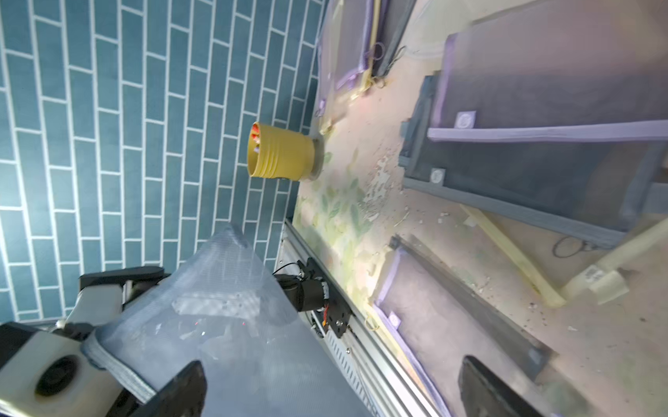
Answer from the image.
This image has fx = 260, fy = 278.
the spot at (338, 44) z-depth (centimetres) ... 53.4
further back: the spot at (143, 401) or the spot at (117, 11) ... spot at (117, 11)
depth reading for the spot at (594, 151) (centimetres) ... 23.4
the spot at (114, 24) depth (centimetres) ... 50.0
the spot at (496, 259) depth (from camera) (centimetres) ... 29.4
